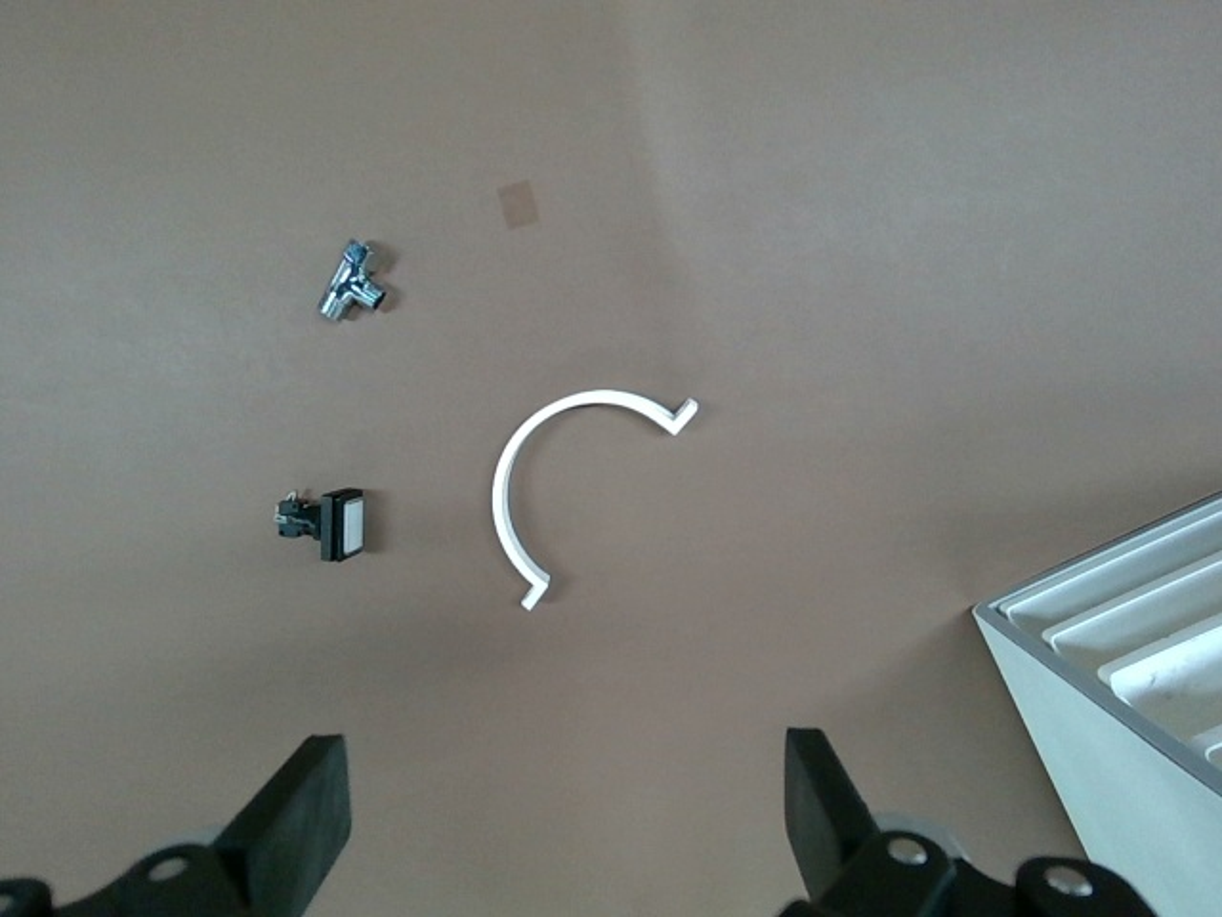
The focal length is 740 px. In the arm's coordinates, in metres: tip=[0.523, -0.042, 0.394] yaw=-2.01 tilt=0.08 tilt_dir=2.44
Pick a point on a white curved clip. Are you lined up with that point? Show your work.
White curved clip: at (673, 421)
Where the gripper would land: (615, 459)
Gap right in the picture ≈ 0.042 m
Gap up in the picture ≈ 0.030 m
Picture right, in the arm's axes = (cos(yaw), sin(yaw)) = (cos(-2.01), sin(-2.01)) = (-0.425, -0.905)
Picture up, in the arm's axes = (-sin(yaw), cos(yaw)) = (0.905, -0.425)
Move = gap right · picture right + gap up · picture up = 0.042 · (-0.425, -0.905) + 0.030 · (0.905, -0.425) = (0.009, -0.051) m
Goal = tip + move = (0.523, -0.042) + (0.009, -0.051) = (0.532, -0.093) m
Length of the move = √(0.009² + (-0.051)²) = 0.052 m
Lined up (within 0.02 m)? 0.052 ≥ 0.02, so no
